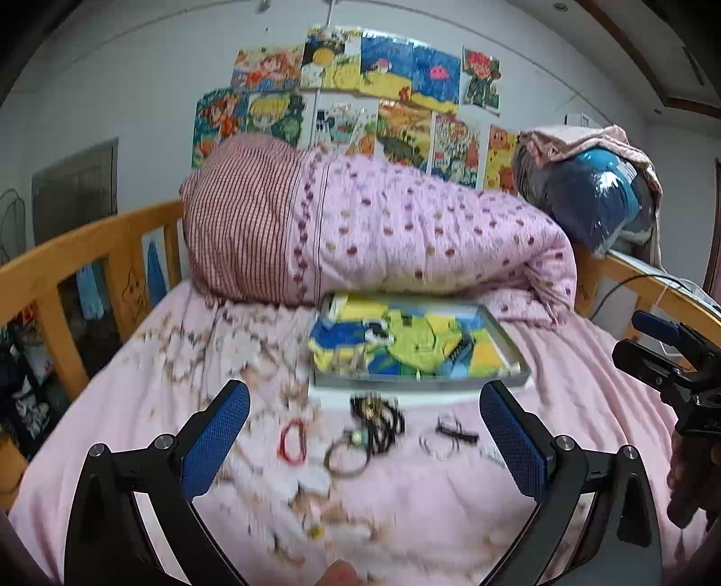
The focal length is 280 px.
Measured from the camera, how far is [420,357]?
1.503 ft

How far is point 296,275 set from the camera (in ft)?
1.636

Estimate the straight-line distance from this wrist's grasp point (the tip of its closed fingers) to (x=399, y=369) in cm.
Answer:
30.7

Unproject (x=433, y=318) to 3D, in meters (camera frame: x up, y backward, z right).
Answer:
(-0.030, -0.578, 0.153)

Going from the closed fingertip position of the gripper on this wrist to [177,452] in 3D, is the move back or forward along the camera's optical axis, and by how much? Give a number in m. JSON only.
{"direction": "back", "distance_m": 0.072}

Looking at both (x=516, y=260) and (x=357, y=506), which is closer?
(x=357, y=506)

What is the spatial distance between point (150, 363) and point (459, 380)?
45.2 cm

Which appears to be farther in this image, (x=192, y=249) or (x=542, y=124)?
(x=542, y=124)

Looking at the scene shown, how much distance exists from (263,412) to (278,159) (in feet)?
1.713

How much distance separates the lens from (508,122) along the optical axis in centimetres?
109.6

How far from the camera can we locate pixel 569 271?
0.528 m

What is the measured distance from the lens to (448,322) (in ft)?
1.865

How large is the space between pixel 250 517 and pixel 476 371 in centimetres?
39.3

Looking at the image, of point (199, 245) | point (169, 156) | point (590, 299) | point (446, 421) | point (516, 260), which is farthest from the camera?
point (169, 156)

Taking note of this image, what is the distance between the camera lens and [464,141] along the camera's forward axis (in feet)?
3.675

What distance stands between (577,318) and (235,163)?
35.92 inches

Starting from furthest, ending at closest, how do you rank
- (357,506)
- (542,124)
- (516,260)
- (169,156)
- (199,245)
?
(542,124) → (169,156) → (516,260) → (199,245) → (357,506)

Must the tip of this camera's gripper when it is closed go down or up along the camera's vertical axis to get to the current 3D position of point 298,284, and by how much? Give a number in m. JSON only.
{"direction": "up", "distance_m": 0.072}

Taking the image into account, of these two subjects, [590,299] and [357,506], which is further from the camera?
[590,299]

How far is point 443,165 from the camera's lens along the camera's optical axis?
116.1 centimetres

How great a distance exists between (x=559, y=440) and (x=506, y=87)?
5.543 ft

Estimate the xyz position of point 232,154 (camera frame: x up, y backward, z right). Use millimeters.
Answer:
(356, -538, -309)

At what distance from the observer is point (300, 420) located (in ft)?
1.028

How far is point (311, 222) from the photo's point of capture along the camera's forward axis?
0.504 metres

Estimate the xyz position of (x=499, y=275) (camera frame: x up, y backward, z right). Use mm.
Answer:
(70, -615, 337)

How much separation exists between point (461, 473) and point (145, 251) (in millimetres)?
1453

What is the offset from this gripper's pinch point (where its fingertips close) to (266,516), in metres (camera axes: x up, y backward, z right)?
(-0.159, -0.056, -0.087)
